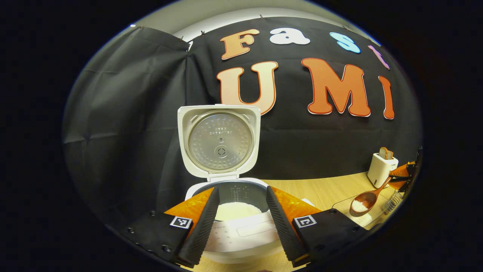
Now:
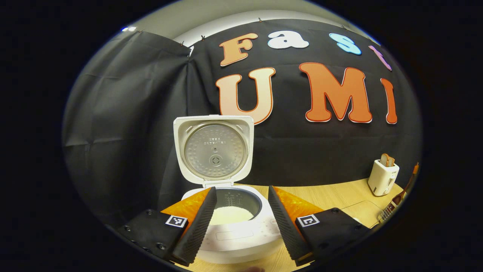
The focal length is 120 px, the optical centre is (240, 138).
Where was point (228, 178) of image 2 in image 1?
[234, 170]
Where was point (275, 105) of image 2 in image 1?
[278, 97]
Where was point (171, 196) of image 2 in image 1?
[170, 191]
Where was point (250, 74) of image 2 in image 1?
[253, 68]
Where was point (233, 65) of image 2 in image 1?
[234, 58]
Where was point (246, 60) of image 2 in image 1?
[248, 54]
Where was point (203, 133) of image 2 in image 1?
[209, 123]
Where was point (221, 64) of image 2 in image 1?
[222, 57]
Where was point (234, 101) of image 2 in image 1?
[236, 94]
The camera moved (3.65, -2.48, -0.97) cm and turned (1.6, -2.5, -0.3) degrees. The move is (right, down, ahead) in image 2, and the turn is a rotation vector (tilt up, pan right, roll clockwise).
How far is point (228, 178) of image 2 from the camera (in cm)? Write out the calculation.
Match in image 1: (234, 170)
Lens distortion: too large to triangulate
Depth ≈ 40.9 cm
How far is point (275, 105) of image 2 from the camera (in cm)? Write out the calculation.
Match in image 1: (278, 97)
Lens distortion: too large to triangulate
Depth ≈ 50.4 cm
